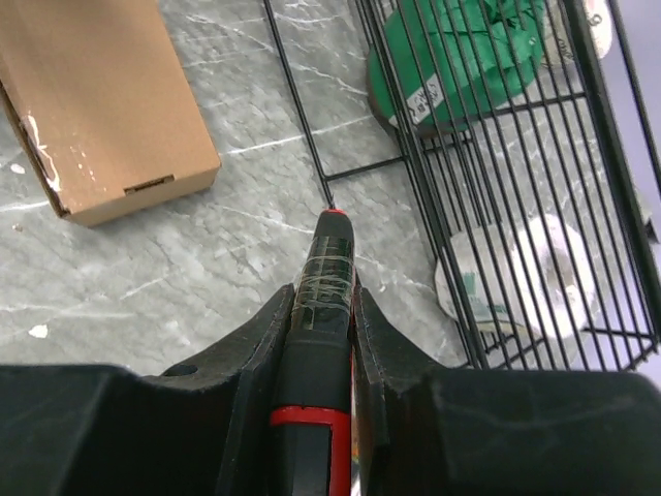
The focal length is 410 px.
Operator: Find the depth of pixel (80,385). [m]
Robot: 0.033 m
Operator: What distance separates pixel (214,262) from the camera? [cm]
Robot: 31.4 cm
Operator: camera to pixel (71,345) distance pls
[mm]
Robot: 268 mm
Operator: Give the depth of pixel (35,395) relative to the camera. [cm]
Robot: 3.2 cm
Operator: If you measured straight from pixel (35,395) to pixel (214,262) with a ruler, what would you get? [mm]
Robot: 290 mm
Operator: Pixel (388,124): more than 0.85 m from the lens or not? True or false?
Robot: false
